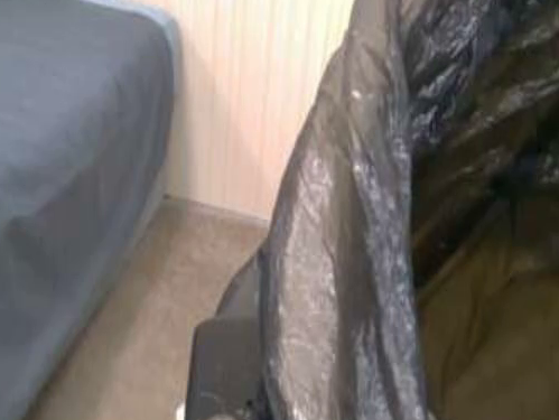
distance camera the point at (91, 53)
Looks like 722 millimeters.
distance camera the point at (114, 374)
Looks like 743 millimeters.
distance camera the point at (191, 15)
Looks like 967 millimeters.
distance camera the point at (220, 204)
Looks like 1092 millimeters.
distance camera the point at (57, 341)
Looks like 571 millimeters.
